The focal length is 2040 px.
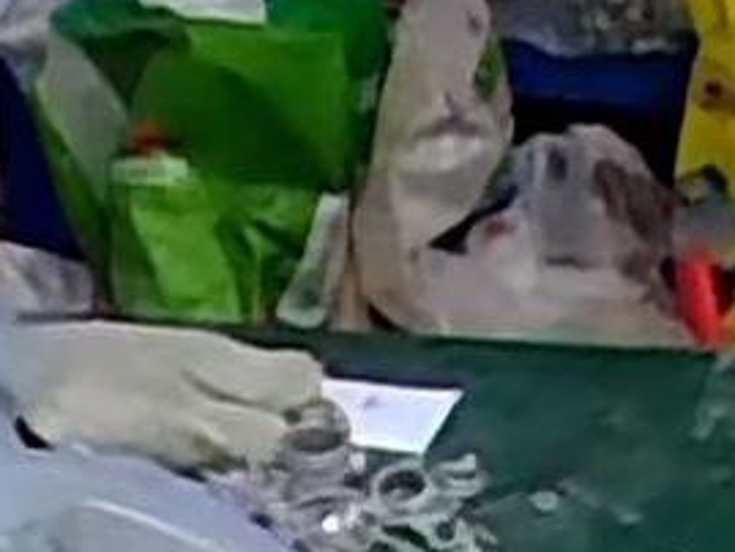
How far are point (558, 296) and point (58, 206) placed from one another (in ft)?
1.567

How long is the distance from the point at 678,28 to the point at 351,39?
0.315m

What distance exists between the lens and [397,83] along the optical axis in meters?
1.711

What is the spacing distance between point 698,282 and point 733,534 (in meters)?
1.053

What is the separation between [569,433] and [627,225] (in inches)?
43.61

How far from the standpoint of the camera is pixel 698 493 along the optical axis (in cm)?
79.1

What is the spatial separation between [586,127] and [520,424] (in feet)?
3.611

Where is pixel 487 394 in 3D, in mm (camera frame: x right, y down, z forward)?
(52, 51, 878)

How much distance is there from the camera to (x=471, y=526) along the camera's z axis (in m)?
0.780

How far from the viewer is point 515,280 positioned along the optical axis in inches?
71.68

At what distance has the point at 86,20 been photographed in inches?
70.05

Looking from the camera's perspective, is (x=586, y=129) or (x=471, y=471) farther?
(x=586, y=129)

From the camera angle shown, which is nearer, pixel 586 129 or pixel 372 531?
pixel 372 531

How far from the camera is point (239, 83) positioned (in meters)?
1.788

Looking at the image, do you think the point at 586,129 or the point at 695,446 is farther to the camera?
the point at 586,129

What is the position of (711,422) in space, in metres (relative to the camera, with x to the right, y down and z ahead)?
(0.143, 0.061, 0.844)

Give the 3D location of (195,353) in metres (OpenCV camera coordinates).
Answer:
(-0.070, 0.032, 0.844)

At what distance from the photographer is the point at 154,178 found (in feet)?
5.899

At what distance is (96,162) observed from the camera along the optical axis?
192.5cm

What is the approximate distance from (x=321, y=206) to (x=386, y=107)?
18.8cm

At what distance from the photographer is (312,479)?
80.5 centimetres
